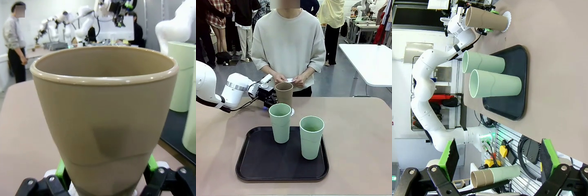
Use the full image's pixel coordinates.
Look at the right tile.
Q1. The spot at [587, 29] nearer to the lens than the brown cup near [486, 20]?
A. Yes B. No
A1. A.

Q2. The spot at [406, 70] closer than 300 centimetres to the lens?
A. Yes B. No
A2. B.

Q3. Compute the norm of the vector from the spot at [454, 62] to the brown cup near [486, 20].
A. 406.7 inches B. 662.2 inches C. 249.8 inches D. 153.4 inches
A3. D.

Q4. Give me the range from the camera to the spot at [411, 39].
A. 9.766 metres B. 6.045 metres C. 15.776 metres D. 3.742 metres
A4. D.

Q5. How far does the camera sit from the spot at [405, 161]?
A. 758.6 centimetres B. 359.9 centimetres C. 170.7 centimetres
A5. B.

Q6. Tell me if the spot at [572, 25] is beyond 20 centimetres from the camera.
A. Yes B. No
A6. A.

